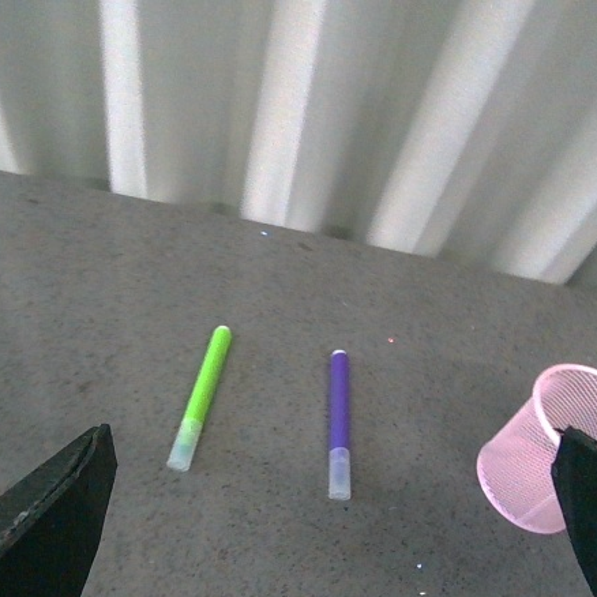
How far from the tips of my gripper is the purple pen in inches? The purple pen is 12.6 inches away.
